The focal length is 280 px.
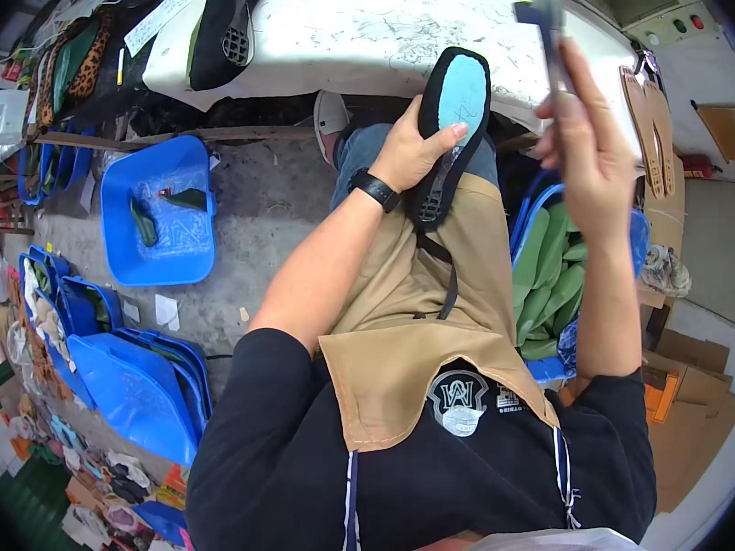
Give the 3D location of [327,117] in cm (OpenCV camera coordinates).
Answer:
(-11.2, -44.7, 70.7)

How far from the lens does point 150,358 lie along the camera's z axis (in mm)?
668

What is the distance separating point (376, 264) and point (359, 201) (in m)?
0.106

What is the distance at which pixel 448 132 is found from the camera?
0.279 m

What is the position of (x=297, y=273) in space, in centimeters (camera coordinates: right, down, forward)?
(-7.9, -0.2, 31.5)

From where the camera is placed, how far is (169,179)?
0.893m

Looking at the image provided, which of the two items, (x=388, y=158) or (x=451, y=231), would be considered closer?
(x=388, y=158)

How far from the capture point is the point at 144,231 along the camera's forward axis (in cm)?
89.4

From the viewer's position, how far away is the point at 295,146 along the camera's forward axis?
86.8 cm

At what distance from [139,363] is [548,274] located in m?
1.176

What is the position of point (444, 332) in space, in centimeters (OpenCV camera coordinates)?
(8.2, 6.1, 29.1)

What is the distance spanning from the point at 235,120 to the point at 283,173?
0.270m

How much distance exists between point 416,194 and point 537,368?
2.274 ft

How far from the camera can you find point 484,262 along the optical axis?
39.2 cm

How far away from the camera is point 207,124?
81.8 centimetres

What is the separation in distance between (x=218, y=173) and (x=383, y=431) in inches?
40.86

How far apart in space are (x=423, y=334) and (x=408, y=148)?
0.207 metres

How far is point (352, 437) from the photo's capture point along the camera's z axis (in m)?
0.186

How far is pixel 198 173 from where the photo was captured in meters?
0.900
